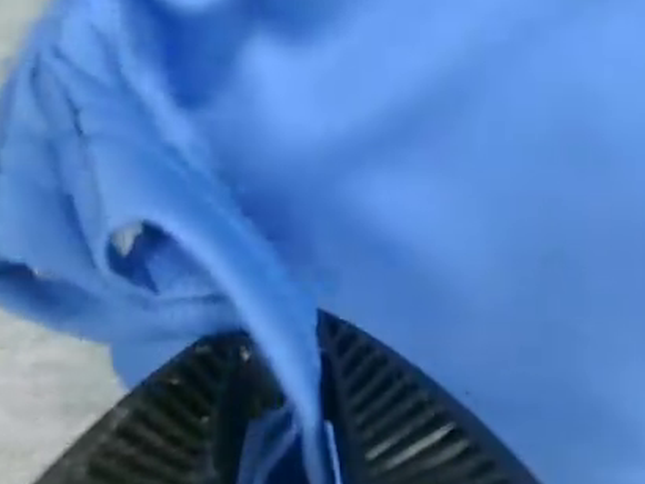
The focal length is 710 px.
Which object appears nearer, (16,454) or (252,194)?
(252,194)

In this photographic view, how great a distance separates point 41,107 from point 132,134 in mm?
17

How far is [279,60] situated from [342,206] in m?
0.030

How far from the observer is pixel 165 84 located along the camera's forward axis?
0.417ft

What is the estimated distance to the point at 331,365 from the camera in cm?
11.6

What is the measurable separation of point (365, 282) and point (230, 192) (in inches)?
1.27

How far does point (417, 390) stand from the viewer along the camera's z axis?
10.6 cm

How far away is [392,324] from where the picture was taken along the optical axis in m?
0.147

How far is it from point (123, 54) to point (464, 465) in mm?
86

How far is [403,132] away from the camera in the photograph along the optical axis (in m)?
0.130

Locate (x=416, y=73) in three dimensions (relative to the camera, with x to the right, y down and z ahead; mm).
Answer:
(16, -30, 125)

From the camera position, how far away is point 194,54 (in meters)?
0.125

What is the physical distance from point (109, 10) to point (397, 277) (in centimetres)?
7.2

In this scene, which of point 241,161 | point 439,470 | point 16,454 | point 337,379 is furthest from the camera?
point 16,454

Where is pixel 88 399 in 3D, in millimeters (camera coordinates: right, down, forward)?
(-54, 36, 166)

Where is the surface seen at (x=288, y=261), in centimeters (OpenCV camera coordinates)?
(-0.7, 0.4, 14.0)

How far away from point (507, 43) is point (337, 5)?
0.098ft

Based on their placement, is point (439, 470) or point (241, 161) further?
point (241, 161)

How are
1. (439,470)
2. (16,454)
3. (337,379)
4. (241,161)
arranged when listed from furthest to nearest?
(16,454) → (241,161) → (337,379) → (439,470)

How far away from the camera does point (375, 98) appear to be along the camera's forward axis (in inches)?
5.00

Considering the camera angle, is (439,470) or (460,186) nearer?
(439,470)

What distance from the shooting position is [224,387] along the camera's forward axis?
0.109m

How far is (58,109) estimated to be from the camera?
12.6cm
